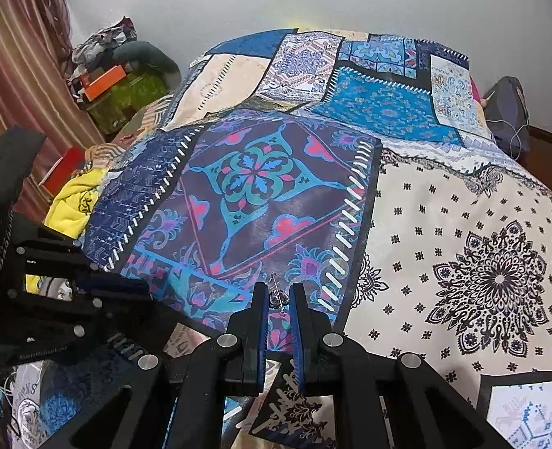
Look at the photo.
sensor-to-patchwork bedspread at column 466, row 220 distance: 0.156 m.
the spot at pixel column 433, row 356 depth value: 0.109 m.
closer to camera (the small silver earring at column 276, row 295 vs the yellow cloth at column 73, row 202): The small silver earring.
